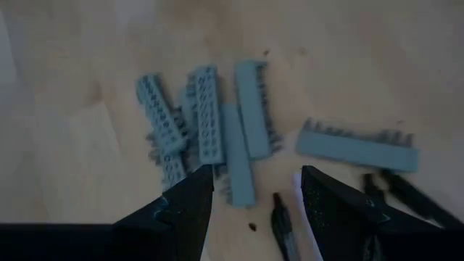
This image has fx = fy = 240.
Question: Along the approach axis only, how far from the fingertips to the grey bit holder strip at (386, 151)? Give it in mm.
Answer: 64 millimetres

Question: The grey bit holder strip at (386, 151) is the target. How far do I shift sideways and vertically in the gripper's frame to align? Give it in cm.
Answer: 10.4 centimetres to the right, 2.1 centimetres down

